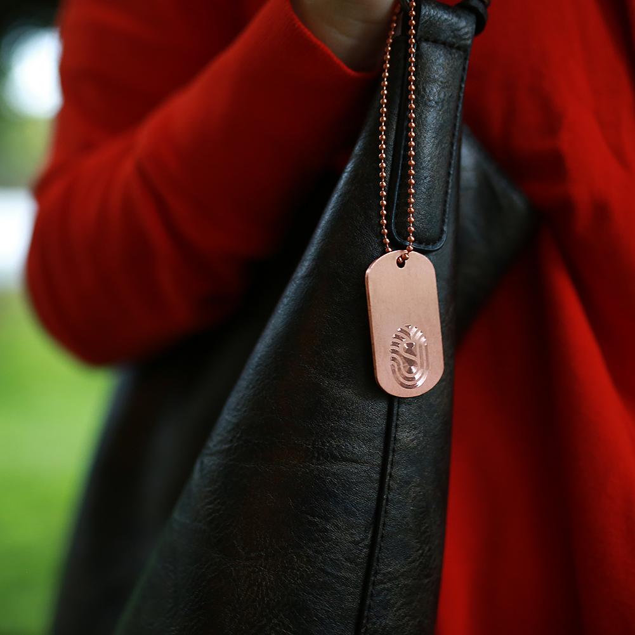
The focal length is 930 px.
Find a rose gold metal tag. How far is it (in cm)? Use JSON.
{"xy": [405, 324], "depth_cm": 32.1}
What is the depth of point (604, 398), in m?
0.345
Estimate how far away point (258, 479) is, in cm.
33.1
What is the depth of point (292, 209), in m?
0.405
